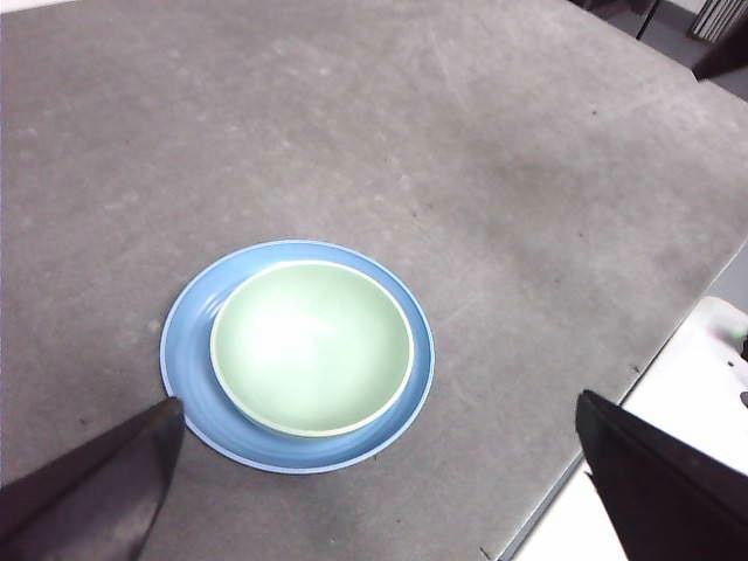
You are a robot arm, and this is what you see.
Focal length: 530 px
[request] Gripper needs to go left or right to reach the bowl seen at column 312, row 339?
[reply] Looks like left.
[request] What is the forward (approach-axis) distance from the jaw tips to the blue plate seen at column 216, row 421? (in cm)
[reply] The blue plate seen at column 216, row 421: 20.8 centimetres.
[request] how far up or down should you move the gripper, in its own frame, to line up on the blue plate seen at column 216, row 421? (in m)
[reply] It's 0.150 metres down in the gripper's frame.
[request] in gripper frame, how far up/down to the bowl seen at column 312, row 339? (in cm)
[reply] Move the gripper 11.8 centimetres down.
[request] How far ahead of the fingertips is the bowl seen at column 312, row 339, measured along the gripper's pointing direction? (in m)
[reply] 0.271 metres in the pointing direction.
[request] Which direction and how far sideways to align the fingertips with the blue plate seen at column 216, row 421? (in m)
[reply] Probably 0.116 metres to the left.
